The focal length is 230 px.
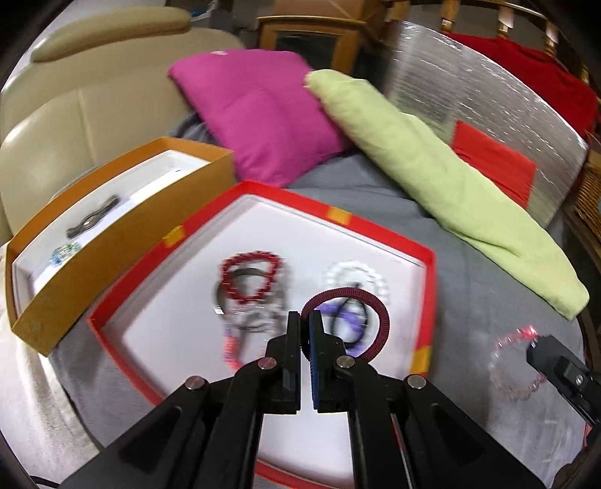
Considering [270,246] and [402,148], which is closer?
[270,246]

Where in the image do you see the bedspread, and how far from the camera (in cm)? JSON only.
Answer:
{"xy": [488, 301], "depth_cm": 26.2}

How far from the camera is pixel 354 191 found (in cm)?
35.6

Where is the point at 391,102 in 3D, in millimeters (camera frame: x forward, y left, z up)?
(760, -387, 663)

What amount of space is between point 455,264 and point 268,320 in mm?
299

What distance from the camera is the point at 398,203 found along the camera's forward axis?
377 millimetres

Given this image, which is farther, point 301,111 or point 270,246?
point 301,111

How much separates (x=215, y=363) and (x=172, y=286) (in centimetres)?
9.0

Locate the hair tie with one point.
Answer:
(381, 325)

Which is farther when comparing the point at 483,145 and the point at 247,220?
the point at 483,145

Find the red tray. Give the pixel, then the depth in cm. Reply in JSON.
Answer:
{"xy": [428, 286], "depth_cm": 21.9}

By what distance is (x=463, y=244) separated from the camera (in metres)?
0.35

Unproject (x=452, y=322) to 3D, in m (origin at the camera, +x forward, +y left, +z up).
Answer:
(0.229, -0.186, -0.078)

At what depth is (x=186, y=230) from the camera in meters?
0.23

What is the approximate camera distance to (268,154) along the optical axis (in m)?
0.33

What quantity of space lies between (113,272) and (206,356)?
0.471 ft

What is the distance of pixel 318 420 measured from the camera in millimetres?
140

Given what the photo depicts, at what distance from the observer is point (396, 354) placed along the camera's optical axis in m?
0.18

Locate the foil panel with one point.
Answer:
[470,86]

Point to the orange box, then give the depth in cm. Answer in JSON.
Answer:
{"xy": [124, 241], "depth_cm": 19.1}

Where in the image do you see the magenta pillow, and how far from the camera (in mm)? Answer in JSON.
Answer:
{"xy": [263, 112], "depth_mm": 322}

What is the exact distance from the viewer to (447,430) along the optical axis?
0.04 metres

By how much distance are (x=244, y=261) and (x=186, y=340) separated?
9.7 cm
